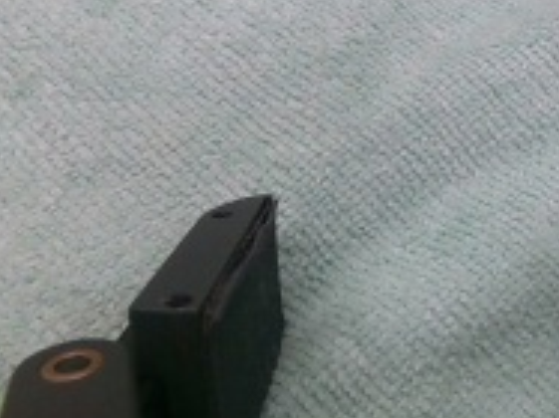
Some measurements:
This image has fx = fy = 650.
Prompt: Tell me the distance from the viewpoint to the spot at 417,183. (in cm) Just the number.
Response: 11.8

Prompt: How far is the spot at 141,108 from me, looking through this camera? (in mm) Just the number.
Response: 129

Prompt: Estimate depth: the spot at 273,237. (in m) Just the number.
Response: 0.100

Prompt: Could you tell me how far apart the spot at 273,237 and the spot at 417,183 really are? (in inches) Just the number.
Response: 1.3

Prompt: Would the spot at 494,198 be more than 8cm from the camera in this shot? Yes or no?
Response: yes

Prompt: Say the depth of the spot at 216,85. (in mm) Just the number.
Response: 132

